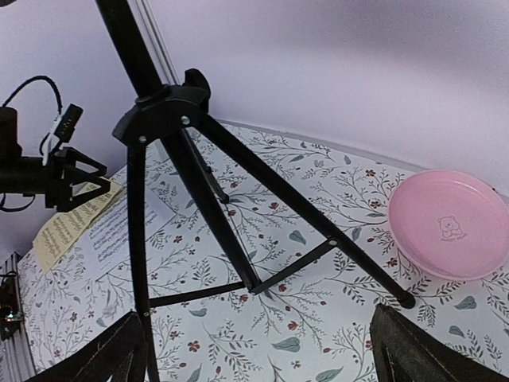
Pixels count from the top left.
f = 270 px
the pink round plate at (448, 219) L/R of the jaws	right
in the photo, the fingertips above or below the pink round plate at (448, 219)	below
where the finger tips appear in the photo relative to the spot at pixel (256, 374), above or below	above
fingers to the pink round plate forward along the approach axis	214 mm
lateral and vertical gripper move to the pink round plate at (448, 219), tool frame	281 mm right, then 91 mm down
